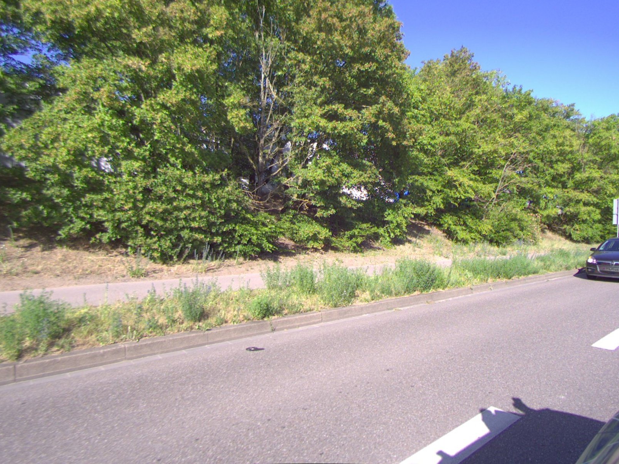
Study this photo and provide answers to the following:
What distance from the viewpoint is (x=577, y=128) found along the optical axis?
122 ft

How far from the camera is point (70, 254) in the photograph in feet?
29.6

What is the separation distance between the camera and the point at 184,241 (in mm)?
9848

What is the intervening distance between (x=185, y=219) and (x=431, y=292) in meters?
6.14

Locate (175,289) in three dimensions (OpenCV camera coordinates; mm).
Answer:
(-2329, 959, 6742)

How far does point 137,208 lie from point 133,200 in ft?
1.14

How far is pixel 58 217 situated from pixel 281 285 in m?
5.37

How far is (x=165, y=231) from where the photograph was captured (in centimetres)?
980

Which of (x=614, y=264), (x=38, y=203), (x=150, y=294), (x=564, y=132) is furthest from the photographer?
(x=564, y=132)

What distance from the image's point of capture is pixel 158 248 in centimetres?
949

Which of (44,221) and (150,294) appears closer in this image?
(150,294)

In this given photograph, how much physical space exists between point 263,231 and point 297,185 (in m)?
1.99

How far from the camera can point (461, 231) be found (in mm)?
19249

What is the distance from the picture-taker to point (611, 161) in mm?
31579

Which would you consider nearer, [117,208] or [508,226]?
[117,208]

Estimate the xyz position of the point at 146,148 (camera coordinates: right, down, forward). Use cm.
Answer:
(-435, -214, 1031)

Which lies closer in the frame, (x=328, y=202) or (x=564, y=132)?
(x=328, y=202)

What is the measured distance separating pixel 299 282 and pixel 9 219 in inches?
299

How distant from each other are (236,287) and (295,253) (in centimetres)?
500

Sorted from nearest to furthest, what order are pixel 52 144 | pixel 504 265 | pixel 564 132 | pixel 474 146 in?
pixel 52 144 → pixel 504 265 → pixel 474 146 → pixel 564 132

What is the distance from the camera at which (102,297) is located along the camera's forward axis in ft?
21.6

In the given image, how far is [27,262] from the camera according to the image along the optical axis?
821 centimetres

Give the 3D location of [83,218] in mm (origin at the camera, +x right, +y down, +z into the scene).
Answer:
(-5303, -315, 9116)
